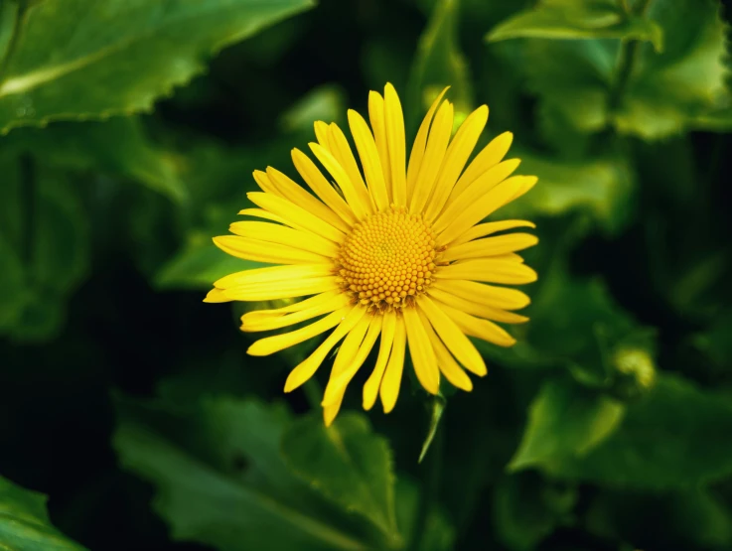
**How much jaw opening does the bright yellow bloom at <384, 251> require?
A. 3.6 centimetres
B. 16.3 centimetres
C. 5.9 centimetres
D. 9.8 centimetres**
C

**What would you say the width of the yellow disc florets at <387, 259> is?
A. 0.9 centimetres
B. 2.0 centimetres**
B

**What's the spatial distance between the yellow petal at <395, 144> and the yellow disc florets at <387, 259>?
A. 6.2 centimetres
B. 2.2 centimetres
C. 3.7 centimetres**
B

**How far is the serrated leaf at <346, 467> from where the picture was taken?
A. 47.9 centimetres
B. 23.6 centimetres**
B

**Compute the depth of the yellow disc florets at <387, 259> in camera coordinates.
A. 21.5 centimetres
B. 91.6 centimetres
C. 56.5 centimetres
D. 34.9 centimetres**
A

